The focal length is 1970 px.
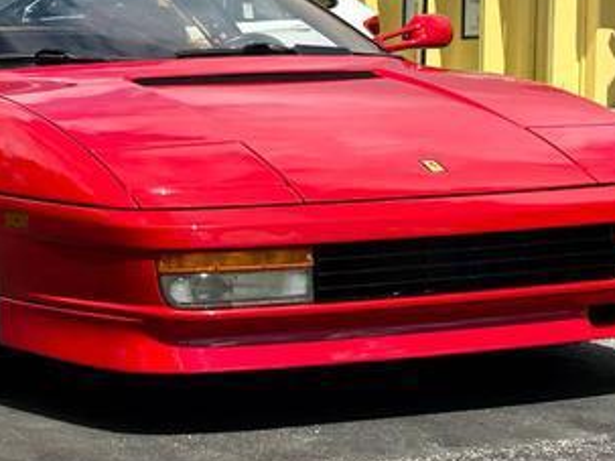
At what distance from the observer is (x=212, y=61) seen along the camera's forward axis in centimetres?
647

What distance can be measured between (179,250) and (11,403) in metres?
1.00

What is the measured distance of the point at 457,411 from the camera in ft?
18.9

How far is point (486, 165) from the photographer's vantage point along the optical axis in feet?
18.5

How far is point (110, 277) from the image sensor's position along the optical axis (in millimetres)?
5297

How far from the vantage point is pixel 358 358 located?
540cm

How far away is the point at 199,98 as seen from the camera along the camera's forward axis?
5907 millimetres

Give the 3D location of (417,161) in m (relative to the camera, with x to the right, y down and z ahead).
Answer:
(0.31, -0.19, 5.56)

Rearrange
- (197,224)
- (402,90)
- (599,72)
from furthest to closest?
(599,72) → (402,90) → (197,224)

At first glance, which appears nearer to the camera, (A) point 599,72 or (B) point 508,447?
(B) point 508,447

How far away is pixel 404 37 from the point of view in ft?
24.2

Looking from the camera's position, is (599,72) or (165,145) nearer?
(165,145)

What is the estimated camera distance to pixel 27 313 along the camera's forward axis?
18.3 feet

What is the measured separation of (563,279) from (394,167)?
1.98 feet

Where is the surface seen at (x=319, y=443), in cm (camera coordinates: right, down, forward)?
(3, 57, 532)

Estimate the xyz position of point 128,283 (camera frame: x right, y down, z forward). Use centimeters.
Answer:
(-48, 14, 527)

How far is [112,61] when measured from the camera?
255 inches

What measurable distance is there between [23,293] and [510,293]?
138cm

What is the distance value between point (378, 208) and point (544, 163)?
0.63 meters

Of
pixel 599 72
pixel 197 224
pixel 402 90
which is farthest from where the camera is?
pixel 599 72

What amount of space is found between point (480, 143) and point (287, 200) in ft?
2.49

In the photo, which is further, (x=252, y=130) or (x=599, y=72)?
(x=599, y=72)

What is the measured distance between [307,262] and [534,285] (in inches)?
29.0
